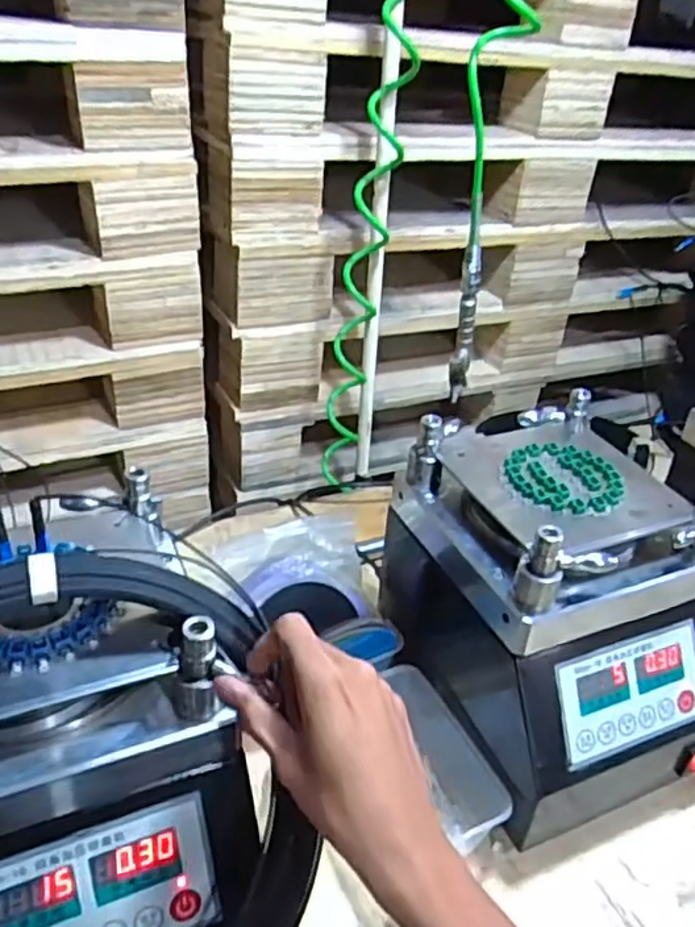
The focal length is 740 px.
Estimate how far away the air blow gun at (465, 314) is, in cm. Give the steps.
Endpoints: (476, 243), (454, 404)
Actual span: about 18.9 cm
Apparent span = sqrt((476 - 454)^2 + (404 - 243)^2) = 162 px
Depth = focal length * actual span / apparent span = 740 * 18.9 / 162 = 86.3 cm
